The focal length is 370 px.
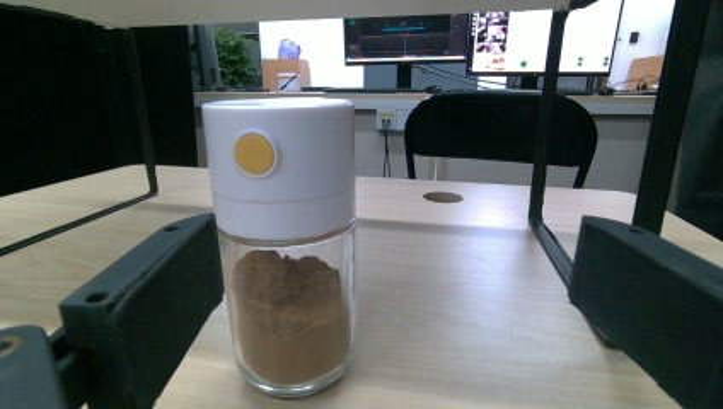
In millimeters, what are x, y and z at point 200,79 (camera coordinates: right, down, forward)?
(-885, -686, 2037)

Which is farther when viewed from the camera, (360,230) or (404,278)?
(360,230)

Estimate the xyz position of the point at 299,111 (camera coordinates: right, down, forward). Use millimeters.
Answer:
(-21, -31, 125)

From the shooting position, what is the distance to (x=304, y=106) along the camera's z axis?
0.412ft

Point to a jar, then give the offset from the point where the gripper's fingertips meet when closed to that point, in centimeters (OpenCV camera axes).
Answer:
(285, 256), offset (-3.7, 1.4, 2.9)

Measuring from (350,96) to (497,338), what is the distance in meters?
1.453

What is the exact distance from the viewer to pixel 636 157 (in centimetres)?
140.3

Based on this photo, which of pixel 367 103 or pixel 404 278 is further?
pixel 367 103

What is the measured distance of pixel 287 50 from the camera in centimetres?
440.4

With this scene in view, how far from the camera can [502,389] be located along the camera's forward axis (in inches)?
6.86

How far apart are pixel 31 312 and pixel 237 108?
0.222 m

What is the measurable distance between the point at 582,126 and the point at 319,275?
83.2 centimetres

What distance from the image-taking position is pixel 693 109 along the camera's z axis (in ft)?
3.647

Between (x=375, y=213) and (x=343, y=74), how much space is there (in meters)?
4.421

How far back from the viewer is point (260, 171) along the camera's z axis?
5.04 inches

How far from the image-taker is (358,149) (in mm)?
1612

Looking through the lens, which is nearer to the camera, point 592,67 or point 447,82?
point 592,67

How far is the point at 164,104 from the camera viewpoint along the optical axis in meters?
1.339
